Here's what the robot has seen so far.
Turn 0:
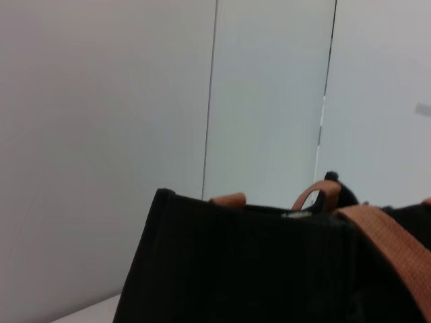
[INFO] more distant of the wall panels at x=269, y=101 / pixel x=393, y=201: pixel x=393, y=201
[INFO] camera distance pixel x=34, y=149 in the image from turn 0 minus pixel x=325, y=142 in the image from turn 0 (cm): -56
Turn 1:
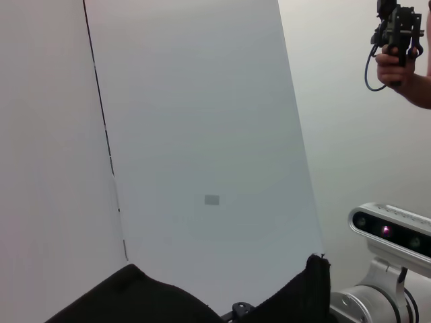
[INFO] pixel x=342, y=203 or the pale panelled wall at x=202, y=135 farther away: pixel x=342, y=203
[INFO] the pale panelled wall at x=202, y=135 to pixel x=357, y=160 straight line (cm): 56
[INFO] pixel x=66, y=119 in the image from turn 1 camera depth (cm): 76
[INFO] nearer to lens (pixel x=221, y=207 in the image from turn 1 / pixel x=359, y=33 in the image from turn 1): pixel x=221, y=207 in the image from turn 1
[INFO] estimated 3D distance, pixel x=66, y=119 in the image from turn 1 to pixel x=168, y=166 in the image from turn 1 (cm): 24
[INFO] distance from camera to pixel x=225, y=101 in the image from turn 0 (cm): 65
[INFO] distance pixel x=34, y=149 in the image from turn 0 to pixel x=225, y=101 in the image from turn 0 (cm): 32
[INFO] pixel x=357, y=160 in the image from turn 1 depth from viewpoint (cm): 122
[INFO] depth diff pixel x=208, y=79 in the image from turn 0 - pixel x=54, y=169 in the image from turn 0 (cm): 17
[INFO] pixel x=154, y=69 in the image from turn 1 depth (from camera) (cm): 90
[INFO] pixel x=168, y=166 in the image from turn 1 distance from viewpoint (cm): 90
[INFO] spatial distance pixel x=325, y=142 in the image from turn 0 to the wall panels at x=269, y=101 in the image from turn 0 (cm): 27
